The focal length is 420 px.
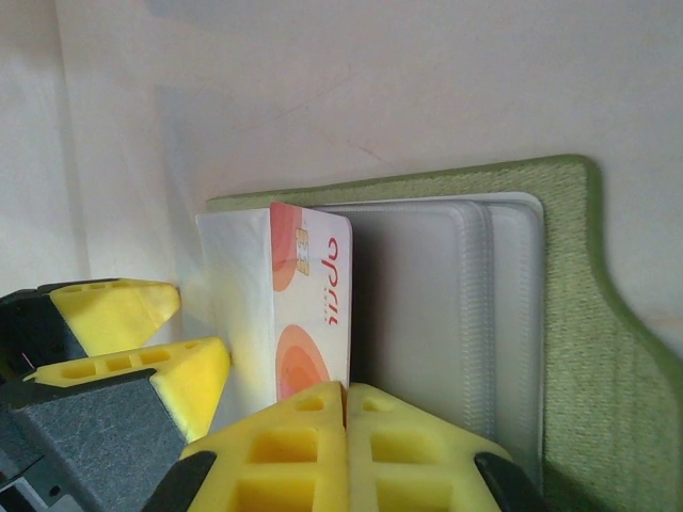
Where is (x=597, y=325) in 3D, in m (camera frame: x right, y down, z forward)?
(0.040, 0.011, 0.065)

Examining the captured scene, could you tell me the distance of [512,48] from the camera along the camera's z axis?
0.231 feet

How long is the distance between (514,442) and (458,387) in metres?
0.01

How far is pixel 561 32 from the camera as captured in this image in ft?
0.21

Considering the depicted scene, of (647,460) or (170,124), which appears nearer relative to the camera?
(647,460)

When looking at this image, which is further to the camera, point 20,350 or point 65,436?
point 20,350

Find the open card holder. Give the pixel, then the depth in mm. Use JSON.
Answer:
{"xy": [448, 309], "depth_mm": 88}

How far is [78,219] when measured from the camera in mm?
588

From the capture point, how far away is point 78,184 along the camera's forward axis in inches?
22.13

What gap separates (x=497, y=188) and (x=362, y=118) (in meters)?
0.04

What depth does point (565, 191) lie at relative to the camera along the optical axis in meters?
0.07

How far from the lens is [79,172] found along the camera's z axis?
540 millimetres

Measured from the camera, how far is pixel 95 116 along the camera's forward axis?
0.40 meters

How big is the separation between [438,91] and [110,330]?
0.714 feet

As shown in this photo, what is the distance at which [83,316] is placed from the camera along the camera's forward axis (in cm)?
22.1

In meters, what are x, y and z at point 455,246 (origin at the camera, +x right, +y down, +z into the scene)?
(0.023, -0.002, 0.084)

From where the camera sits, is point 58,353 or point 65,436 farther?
point 58,353

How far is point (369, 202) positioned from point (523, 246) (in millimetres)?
41
